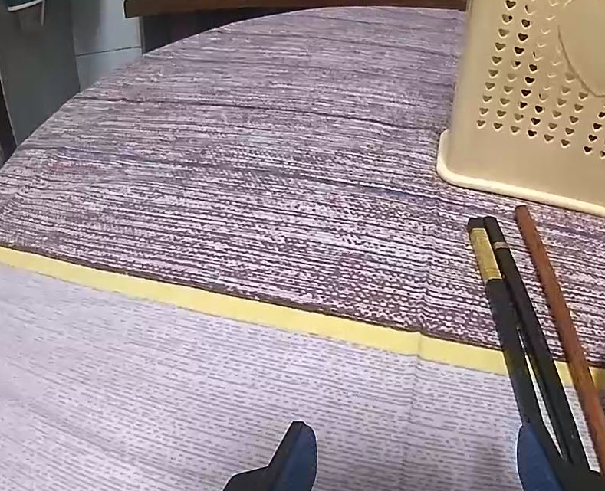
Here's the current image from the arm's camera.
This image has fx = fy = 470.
the surface at (x=449, y=480) distance from lens	13 centimetres.
the surface at (x=574, y=269) z-depth	19 centimetres.
depth of the surface at (x=540, y=441)	9 centimetres.
spatial distance the surface at (x=337, y=315) to the surface at (x=574, y=269)	11 centimetres.
the surface at (x=337, y=315) distance to camera	18 centimetres.
which farther the surface at (x=511, y=117) vs the surface at (x=495, y=19)	The surface at (x=511, y=117).
